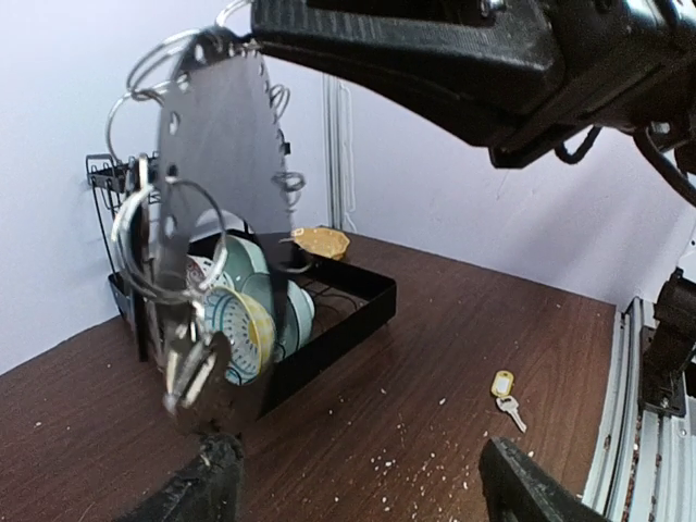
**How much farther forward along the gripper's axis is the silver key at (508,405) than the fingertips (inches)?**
Around 8.4 in to go.

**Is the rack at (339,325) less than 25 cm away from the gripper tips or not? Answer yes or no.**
No.

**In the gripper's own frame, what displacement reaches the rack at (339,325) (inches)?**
Measured from the fingertips in the tool frame, the rack at (339,325) lies 1.0 in to the left, 5.4 in down and 10.9 in forward.

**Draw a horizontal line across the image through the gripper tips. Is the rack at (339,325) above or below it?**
In the image, the rack at (339,325) is above the gripper tips.

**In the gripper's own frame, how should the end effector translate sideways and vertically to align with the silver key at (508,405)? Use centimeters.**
Move the gripper 16.4 cm to the right and 20.6 cm down.

